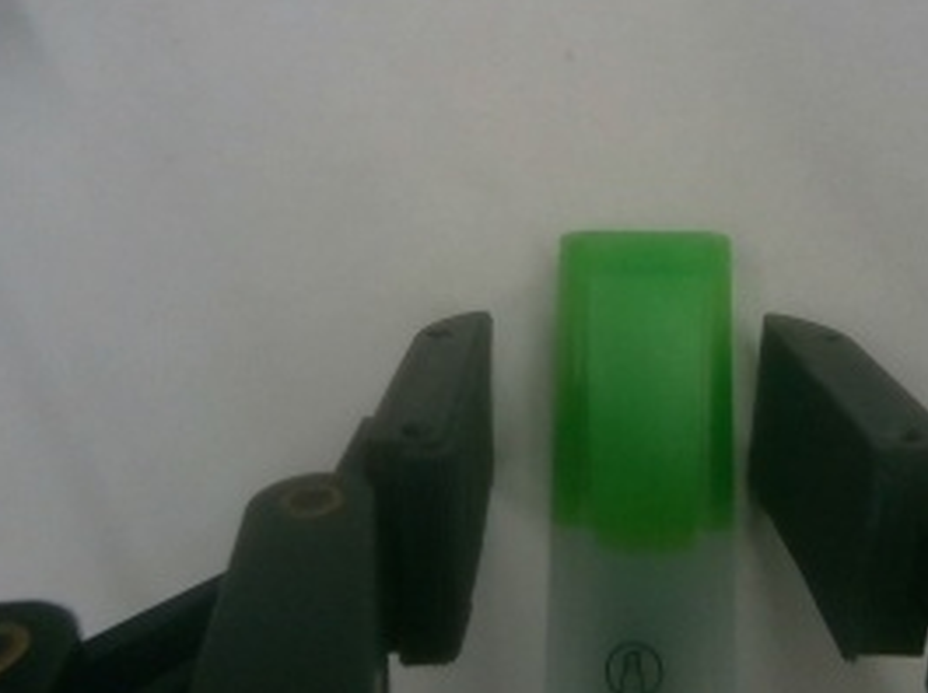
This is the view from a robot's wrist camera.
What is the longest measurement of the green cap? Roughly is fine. The physical length of the green cap comes to roughly 40 mm.
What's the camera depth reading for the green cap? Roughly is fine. The image puts the green cap at a depth of 95 mm.
